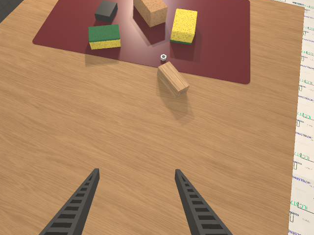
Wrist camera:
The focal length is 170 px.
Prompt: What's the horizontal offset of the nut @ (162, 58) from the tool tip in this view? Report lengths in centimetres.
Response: Should be 7.5cm right.

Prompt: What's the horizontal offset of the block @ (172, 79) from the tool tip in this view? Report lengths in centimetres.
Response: Should be 9.2cm right.

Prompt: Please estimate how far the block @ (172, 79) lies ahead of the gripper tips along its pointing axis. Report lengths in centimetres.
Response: 31.3cm in the pointing direction.

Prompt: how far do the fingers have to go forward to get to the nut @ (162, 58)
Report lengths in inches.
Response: The nut @ (162, 58) is 15.6in ahead.

